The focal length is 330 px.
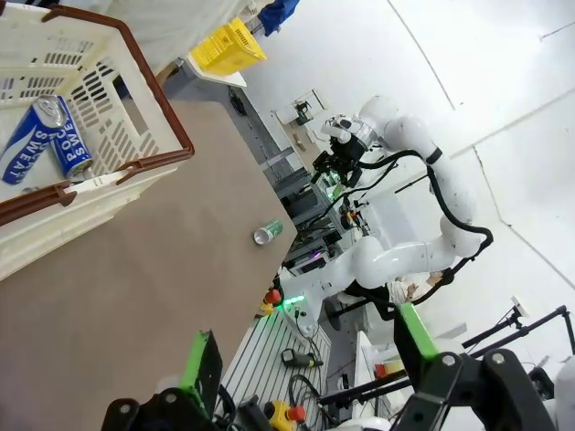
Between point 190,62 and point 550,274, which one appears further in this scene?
point 550,274

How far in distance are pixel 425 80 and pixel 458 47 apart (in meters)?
0.681

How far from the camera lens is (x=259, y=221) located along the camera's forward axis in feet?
3.393

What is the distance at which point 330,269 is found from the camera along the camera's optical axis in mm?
1118

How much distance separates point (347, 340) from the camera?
11.820 ft

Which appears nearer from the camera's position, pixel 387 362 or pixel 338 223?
pixel 387 362

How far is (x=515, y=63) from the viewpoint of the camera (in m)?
3.300

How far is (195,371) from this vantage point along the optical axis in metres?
0.105

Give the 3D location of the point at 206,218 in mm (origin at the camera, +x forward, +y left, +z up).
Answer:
(776, 195, -7)

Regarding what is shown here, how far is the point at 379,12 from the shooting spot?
3797mm

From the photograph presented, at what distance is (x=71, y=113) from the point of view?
1.484 ft

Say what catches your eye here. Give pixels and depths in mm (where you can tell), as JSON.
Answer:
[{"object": "blue can", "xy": [41, 138], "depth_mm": 308}, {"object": "basket", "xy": [115, 170]}]

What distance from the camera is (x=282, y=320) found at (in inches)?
43.42

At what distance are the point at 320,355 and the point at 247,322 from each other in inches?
24.10

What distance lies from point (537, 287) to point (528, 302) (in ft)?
0.719

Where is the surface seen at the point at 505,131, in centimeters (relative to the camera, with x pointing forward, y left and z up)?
(364.4, -289.5, 113.9)

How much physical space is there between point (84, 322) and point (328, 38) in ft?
15.328

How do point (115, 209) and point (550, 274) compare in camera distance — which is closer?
point (115, 209)
